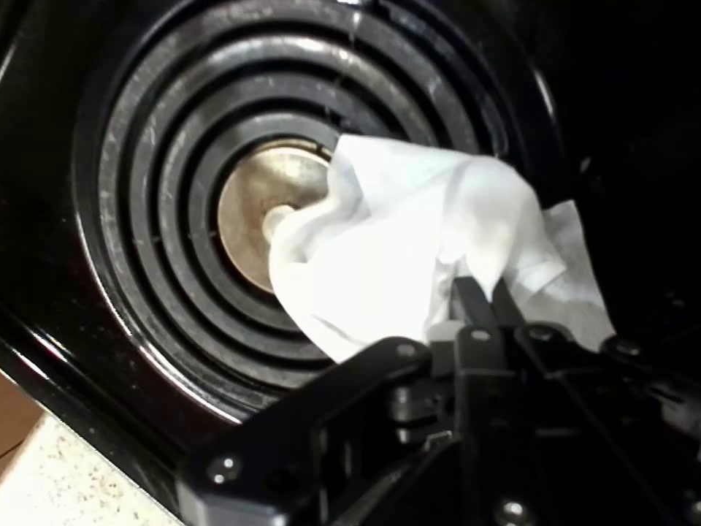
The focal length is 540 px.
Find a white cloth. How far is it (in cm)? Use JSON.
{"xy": [427, 218], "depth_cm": 15.9}
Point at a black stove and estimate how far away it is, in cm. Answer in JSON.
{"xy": [661, 107], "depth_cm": 16.6}
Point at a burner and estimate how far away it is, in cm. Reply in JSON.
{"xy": [258, 77], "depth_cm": 17.5}
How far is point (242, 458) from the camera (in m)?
0.09
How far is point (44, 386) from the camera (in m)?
0.23
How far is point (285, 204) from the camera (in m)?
0.18
